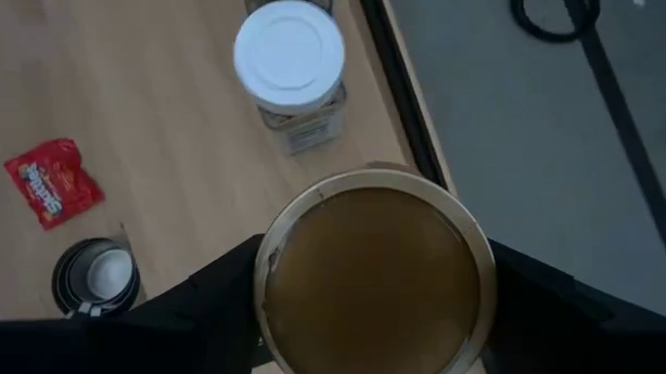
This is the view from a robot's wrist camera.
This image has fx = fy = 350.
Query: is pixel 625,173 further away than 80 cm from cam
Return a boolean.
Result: True
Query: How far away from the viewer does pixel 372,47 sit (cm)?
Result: 40.1 cm, roughly.
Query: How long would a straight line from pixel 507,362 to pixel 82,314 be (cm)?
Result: That's roughly 37.6 cm.
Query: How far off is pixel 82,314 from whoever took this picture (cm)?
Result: Roughly 32.7 cm from the viewpoint.
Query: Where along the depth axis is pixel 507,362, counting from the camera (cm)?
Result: About 8.1 cm from the camera.
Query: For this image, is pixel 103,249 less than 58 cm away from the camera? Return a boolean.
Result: True
